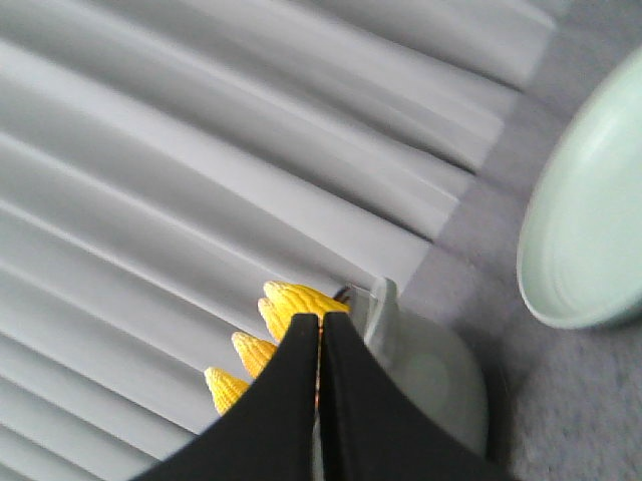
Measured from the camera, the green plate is 36.2 cm away.
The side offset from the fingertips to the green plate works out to 19.0 cm to the right.
